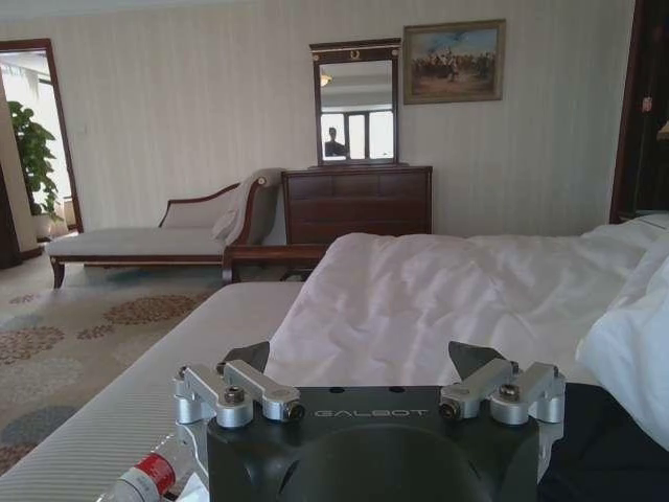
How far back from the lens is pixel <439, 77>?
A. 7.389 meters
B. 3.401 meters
B
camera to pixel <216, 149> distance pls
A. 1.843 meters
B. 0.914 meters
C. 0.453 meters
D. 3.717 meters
D
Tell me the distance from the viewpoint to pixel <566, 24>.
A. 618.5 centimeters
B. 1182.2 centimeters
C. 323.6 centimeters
C
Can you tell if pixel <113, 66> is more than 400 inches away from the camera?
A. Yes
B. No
B
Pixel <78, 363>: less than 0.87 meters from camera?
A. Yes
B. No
B
